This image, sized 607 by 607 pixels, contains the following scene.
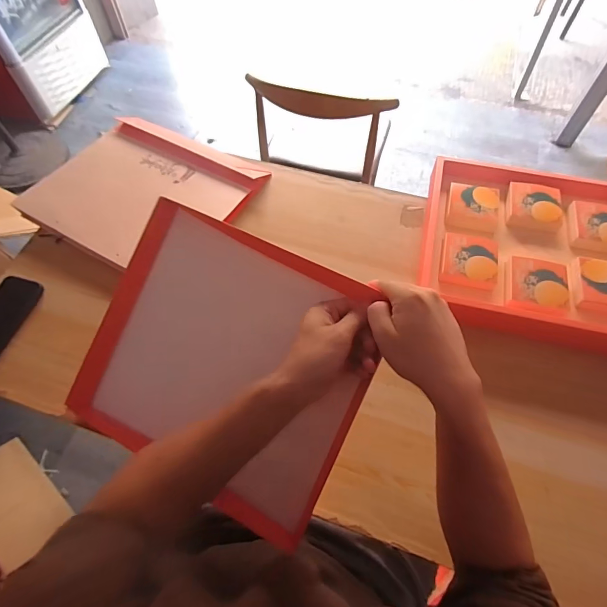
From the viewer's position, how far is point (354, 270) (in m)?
0.680

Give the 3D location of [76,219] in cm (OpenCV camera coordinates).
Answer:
(-42.8, -15.8, 71.4)

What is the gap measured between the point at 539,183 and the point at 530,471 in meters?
0.487

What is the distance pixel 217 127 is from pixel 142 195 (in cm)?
150.0

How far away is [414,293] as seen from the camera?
367 millimetres

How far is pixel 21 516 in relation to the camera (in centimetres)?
114.4

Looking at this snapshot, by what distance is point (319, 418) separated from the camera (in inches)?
18.45

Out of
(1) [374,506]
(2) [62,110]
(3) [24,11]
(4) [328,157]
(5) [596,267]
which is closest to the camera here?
(1) [374,506]

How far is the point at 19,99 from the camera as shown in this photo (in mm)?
2148

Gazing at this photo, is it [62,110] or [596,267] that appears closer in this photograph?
[596,267]

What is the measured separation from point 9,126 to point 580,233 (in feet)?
9.185

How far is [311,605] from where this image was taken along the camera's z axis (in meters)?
0.382

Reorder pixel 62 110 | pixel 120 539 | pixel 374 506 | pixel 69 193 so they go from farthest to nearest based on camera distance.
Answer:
pixel 62 110
pixel 69 193
pixel 374 506
pixel 120 539

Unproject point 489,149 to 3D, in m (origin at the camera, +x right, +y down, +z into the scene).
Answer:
(0.977, -0.810, 1.987)

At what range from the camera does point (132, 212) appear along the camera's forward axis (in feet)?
2.463

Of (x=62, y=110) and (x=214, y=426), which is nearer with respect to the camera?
(x=214, y=426)

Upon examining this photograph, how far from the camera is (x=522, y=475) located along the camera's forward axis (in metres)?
0.520

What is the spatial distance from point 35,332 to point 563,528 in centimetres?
82.8

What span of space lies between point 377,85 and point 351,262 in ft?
6.388

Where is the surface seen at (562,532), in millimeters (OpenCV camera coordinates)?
(332, 293, 484)

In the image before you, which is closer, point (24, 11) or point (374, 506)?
point (374, 506)

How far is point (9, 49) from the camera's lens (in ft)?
6.041

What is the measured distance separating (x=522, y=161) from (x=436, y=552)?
2.043m
